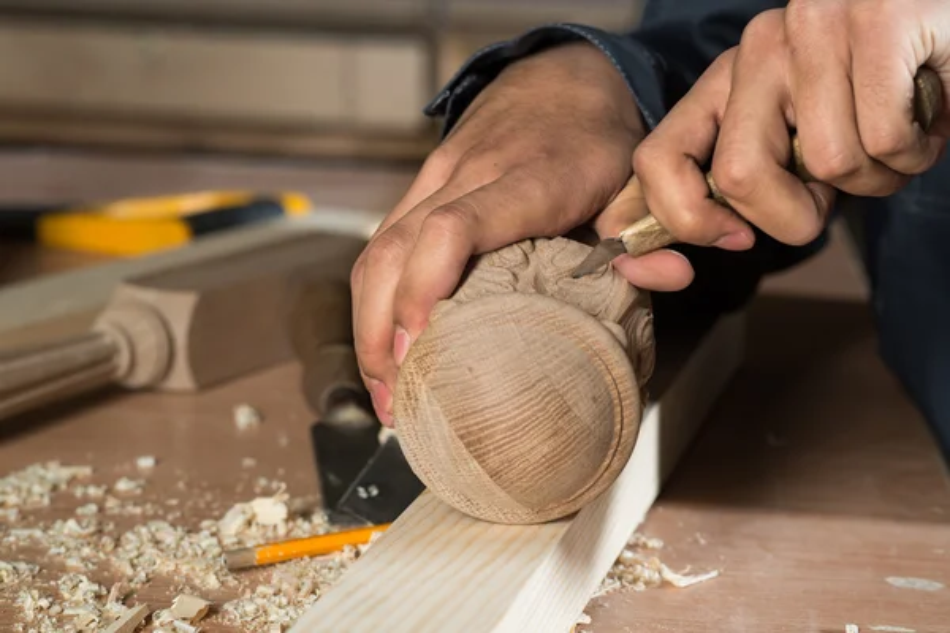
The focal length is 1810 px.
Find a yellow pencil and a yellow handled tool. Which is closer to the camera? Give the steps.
Yellow pencil: pixel (300, 548), depth ≈ 69.5 cm
Yellow handled tool: pixel (160, 220), depth ≈ 116.5 cm
Comparison: 69.5 < 116.5
Answer: yellow pencil
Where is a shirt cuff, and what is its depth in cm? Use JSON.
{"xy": [542, 38], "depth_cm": 79.6}
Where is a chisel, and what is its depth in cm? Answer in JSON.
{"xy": [662, 238], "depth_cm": 66.8}
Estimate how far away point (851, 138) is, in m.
0.63
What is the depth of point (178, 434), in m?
0.84
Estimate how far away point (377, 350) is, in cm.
68.2
